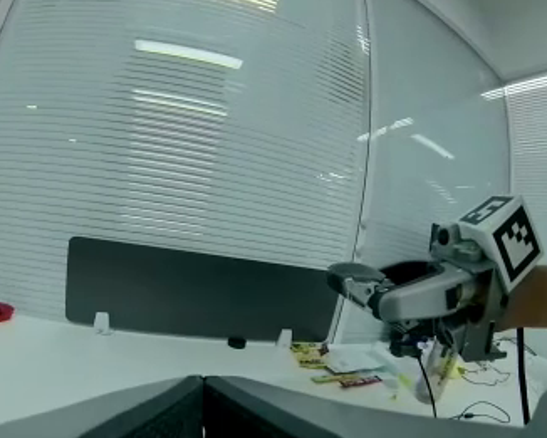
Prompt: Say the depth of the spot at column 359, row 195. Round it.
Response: 89 centimeters.

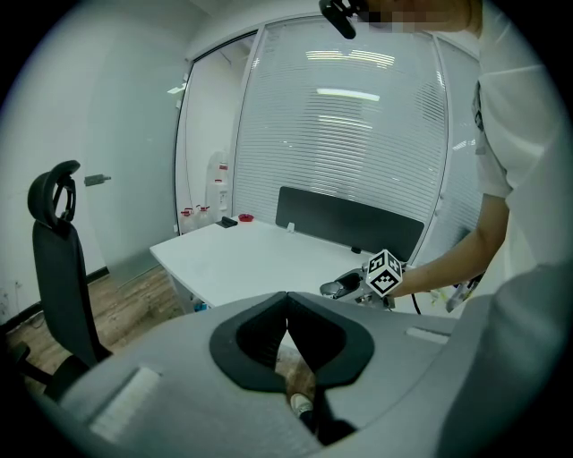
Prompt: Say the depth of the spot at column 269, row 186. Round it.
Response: 81 centimeters.

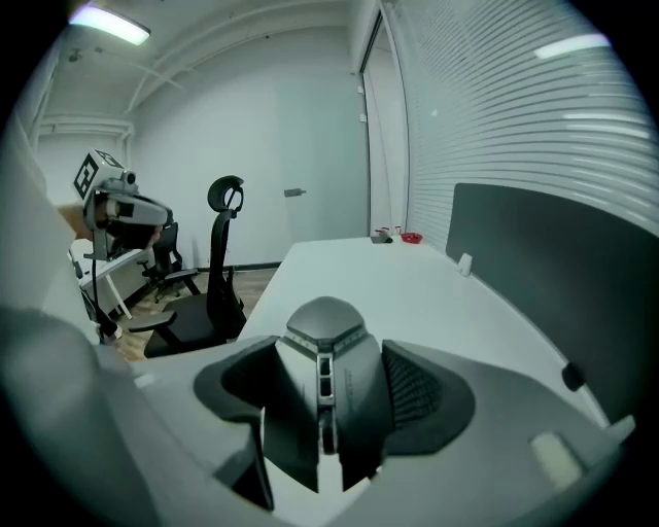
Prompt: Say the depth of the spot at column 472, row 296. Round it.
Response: 29 centimeters.

